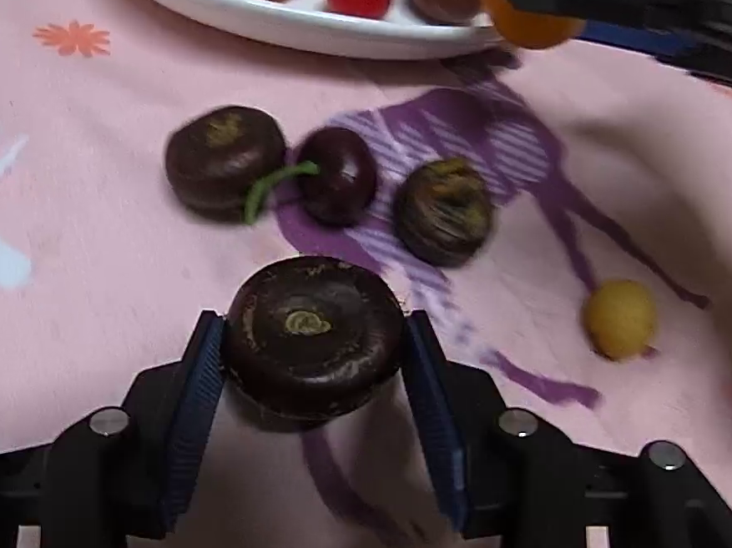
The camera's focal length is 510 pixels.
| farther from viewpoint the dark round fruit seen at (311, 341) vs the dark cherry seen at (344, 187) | the dark cherry |
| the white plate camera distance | 6.5 in |
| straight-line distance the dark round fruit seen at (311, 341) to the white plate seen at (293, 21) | 4.3 in |
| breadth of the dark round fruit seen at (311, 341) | 1.5 in |
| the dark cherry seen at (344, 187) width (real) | 0.9 in |
